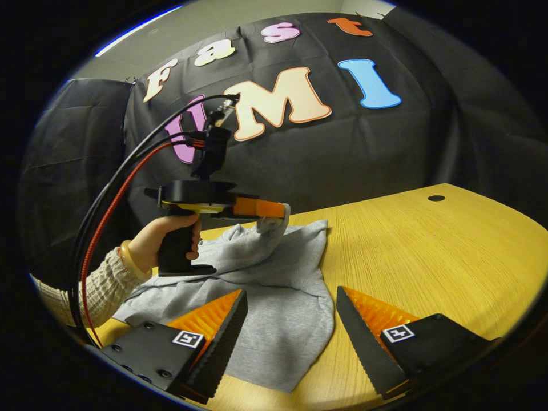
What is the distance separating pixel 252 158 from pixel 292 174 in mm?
171

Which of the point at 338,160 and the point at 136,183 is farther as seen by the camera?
the point at 136,183

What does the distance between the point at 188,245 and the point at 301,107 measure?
0.640 meters

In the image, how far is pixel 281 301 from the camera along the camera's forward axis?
0.241 meters

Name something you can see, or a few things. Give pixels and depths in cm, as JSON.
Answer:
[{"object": "grey garment", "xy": [278, 319], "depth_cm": 20.1}, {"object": "yellow wood-grain table", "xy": [438, 251], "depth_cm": 20.5}]

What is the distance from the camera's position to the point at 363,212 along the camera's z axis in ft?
1.643

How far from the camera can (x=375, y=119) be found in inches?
20.97

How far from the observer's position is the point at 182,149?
747 millimetres

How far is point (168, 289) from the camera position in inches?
13.24

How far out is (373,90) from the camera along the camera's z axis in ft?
1.629

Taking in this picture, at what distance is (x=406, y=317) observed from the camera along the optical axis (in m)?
0.069

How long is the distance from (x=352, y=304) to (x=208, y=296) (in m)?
0.275

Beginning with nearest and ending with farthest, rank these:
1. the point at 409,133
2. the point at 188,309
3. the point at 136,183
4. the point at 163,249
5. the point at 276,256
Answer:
the point at 163,249 < the point at 188,309 < the point at 276,256 < the point at 409,133 < the point at 136,183

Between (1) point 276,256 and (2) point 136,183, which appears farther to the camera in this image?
(2) point 136,183

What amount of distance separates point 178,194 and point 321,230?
0.331 metres

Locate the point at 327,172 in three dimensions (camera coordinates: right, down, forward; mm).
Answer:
(192, -137, 640)

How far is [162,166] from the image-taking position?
2.625ft

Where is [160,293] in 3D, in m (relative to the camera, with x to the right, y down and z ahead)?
(-0.276, 0.230, 0.320)
